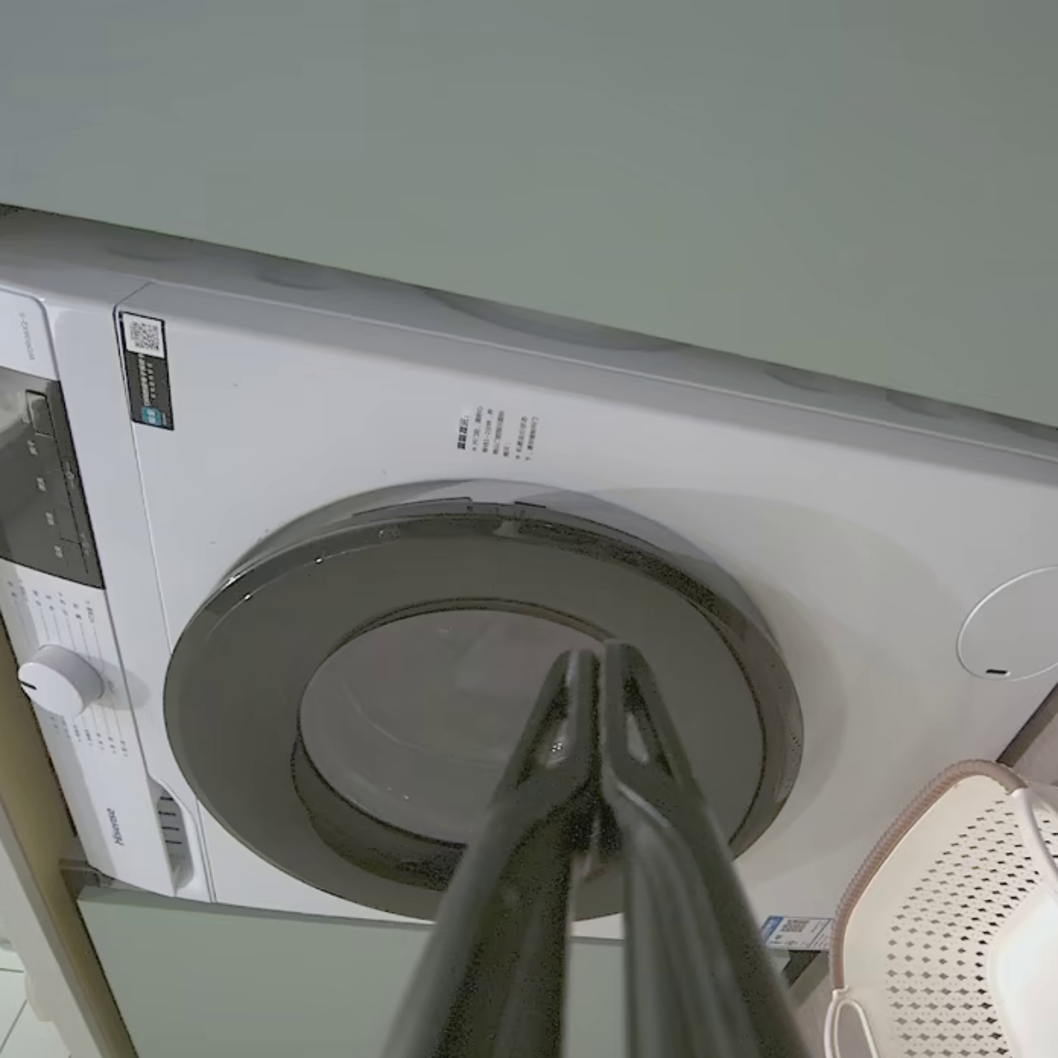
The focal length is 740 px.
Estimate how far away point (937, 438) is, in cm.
48.8
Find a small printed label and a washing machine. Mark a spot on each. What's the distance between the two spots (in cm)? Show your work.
Small printed label: at (496, 435), depth ≈ 44.5 cm
Washing machine: at (347, 488), depth ≈ 46.6 cm
Gap across the image ≈ 10.1 cm
Depth gap = 46.6 - 44.5 = 2.1 cm
Total distance = sqrt(gap across the image^2 + depth gap^2) = sqrt(10.1^2 + 2.1^2) = 10.3 cm
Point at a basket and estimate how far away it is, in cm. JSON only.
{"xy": [1051, 967], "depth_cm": 58.7}
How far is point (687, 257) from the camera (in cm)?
40.1
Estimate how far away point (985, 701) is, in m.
0.610
